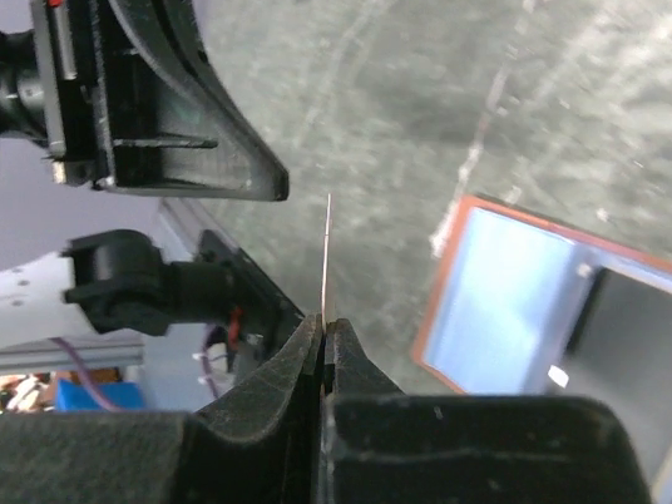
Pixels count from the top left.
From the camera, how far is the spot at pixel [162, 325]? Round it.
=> approximately 0.45 meters
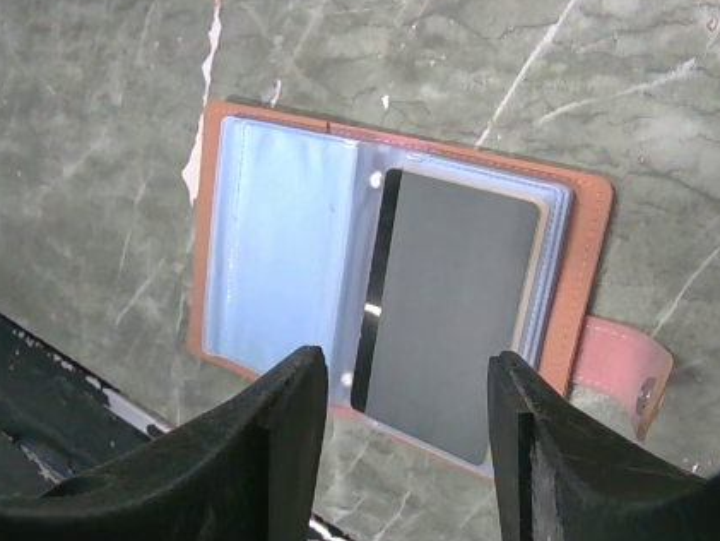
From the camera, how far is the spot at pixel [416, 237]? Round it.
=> approximately 0.21 meters
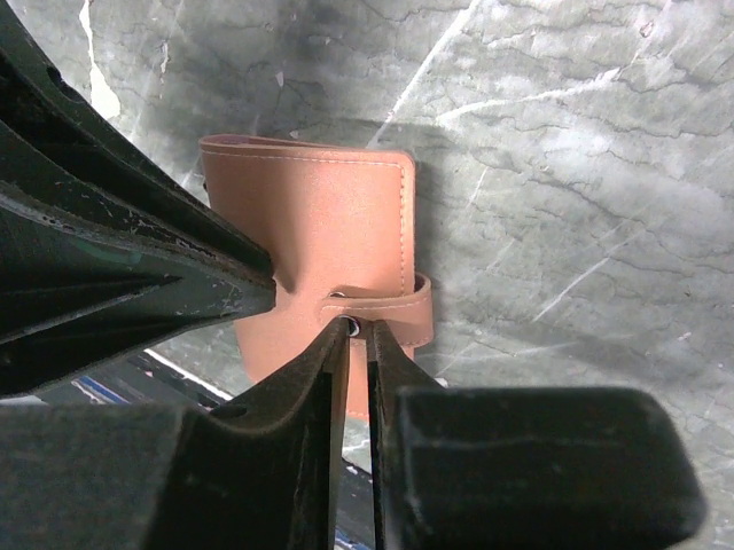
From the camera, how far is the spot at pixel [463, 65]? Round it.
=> approximately 0.12 meters
